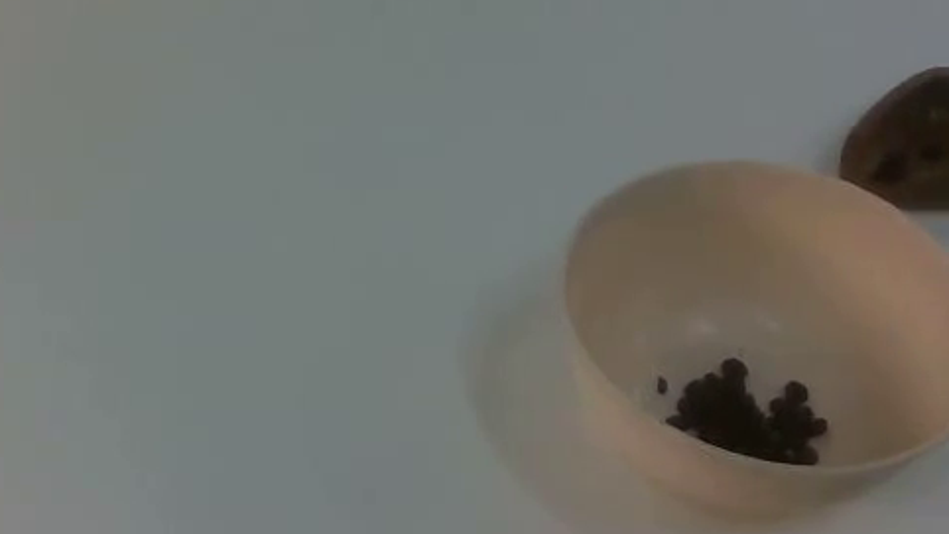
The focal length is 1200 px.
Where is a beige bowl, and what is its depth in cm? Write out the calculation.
Position in the image: (784, 270)
Edges: (757, 164), (757, 511)
Span in the image = 511 - 164 = 347 px
Real span ≈ 13.2 cm
Distance = focal length × real span / span in the image = 1200 × 13.2 / 347 = 45.6 cm
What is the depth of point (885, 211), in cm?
44.6
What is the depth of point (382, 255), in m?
0.532
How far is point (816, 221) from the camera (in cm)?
46.3
